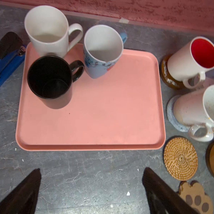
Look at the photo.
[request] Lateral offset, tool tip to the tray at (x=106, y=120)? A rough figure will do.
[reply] 0.04 metres right
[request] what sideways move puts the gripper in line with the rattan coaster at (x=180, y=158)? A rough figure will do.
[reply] 0.25 metres right
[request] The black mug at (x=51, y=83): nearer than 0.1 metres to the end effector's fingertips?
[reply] no
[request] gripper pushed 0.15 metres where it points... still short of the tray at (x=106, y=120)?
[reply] yes
